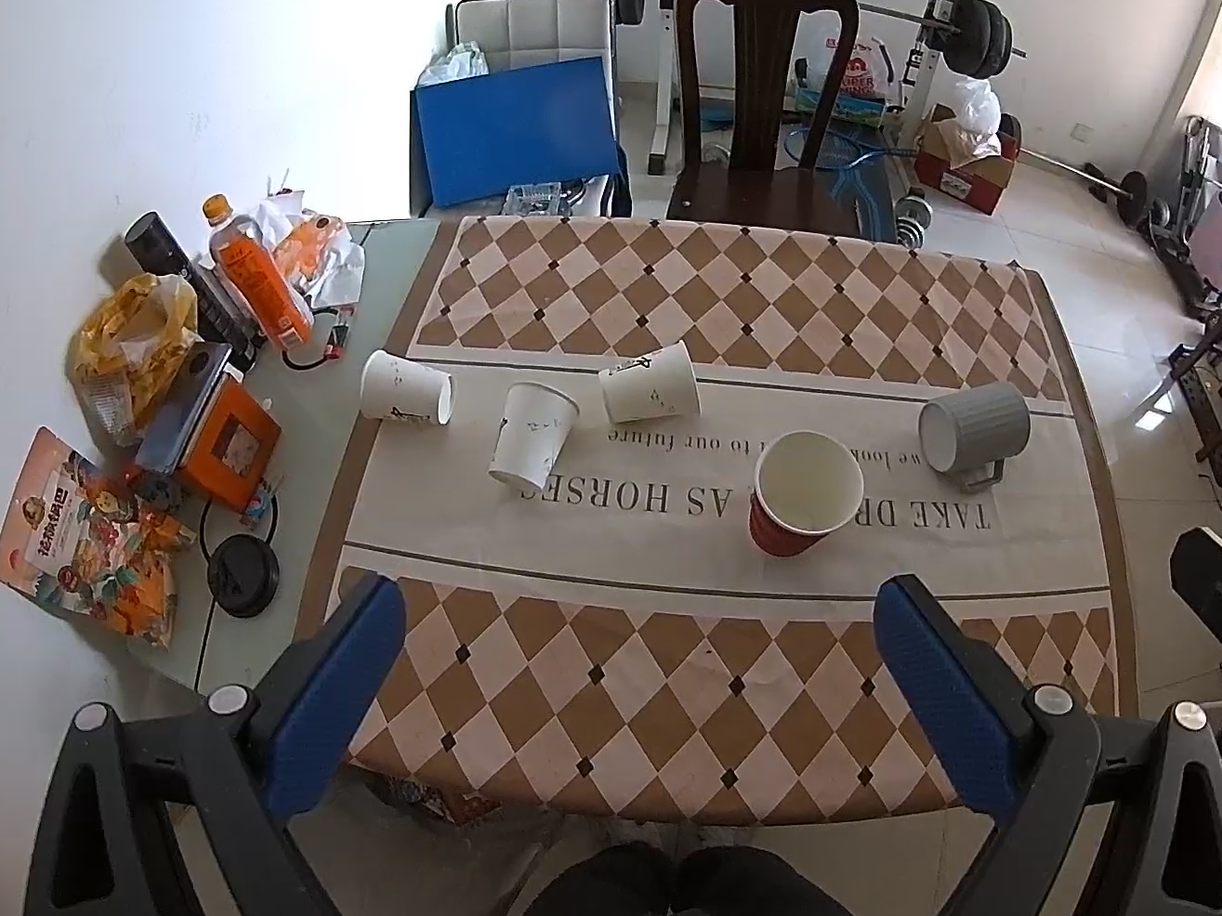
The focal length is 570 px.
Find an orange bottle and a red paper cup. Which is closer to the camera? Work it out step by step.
Orange bottle: at (256, 275), depth ≈ 54.4 cm
Red paper cup: at (802, 495), depth ≈ 47.2 cm
Comparison: 47.2 < 54.4
Answer: red paper cup
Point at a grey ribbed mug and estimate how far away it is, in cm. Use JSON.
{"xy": [974, 428], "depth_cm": 49.5}
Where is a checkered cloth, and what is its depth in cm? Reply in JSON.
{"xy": [726, 674], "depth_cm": 45.8}
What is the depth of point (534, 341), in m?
0.654
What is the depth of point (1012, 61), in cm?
178.7
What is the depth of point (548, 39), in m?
1.192
